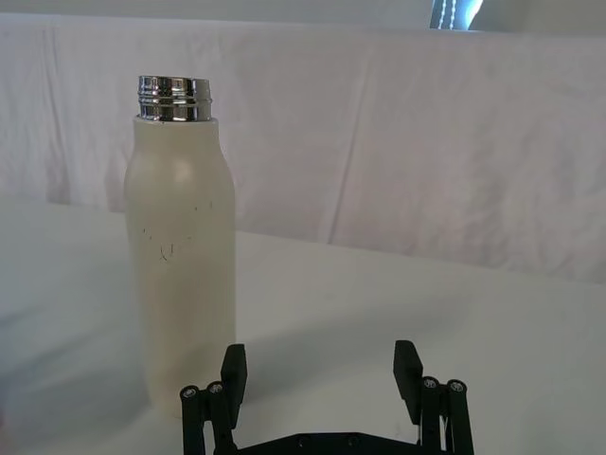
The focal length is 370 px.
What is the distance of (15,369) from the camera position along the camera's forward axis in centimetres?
30.3

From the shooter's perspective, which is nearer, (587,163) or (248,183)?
(587,163)

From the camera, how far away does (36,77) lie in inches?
25.62

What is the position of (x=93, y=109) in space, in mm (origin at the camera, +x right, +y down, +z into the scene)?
(-374, -217, 646)

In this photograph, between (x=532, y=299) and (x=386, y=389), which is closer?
(x=386, y=389)

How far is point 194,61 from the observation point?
1.893ft

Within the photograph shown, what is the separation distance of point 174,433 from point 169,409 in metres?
0.017

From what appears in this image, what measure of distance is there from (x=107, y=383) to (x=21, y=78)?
2.106 ft

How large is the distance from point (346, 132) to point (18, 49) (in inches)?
23.14

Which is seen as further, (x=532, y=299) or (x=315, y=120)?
(x=315, y=120)

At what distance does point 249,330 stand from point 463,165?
383mm

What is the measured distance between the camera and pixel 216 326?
0.801ft

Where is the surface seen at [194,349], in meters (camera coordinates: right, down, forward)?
(-0.073, 0.075, 0.241)

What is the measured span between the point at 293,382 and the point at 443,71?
0.443m

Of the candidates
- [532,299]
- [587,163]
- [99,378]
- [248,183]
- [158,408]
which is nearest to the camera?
[158,408]

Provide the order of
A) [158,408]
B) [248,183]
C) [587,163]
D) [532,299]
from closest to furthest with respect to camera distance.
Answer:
[158,408]
[532,299]
[587,163]
[248,183]

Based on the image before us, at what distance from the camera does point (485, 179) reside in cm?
53.7

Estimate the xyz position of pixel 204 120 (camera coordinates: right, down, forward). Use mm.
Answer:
(-57, -62, 204)

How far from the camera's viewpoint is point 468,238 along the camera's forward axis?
0.571m

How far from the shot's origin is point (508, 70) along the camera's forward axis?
0.487 meters

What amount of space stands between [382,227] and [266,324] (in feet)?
0.952

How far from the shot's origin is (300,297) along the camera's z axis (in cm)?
43.0

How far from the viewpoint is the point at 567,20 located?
1.984 feet
